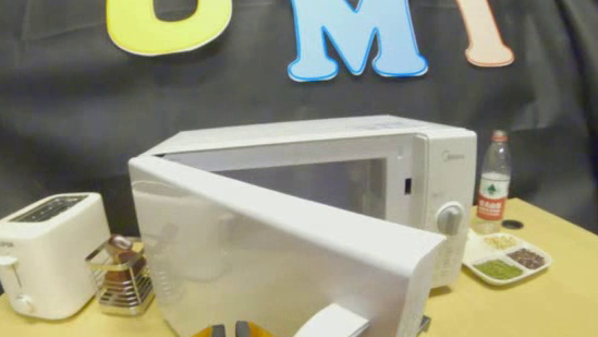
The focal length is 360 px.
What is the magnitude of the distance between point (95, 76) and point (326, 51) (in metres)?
0.536

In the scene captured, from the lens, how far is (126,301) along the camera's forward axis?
44.0cm

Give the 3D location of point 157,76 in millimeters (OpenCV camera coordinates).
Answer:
(-304, -232, 694)

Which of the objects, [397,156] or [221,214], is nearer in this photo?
[221,214]

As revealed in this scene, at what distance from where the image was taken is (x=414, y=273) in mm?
120

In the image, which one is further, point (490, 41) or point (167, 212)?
point (490, 41)

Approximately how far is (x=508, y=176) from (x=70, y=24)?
104.9 centimetres

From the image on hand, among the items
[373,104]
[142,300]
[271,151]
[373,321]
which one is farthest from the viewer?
[373,104]

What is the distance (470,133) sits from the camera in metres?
0.425

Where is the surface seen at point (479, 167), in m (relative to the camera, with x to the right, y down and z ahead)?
(0.498, -0.003, 0.860)

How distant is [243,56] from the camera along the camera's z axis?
0.737 metres

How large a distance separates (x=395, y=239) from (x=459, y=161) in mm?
335

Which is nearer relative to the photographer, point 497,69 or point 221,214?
point 221,214

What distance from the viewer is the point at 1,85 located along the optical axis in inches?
23.14

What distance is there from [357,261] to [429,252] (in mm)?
30

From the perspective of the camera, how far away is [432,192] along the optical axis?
43.1cm

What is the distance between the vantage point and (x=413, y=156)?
440 mm

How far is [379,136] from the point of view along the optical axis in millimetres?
432

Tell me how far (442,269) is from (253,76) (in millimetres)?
581

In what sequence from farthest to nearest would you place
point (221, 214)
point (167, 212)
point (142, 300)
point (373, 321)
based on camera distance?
point (142, 300), point (167, 212), point (221, 214), point (373, 321)

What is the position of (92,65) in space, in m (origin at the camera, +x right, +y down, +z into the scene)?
(-0.452, -0.267, 0.648)

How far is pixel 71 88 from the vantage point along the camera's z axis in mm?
643

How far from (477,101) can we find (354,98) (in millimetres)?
364
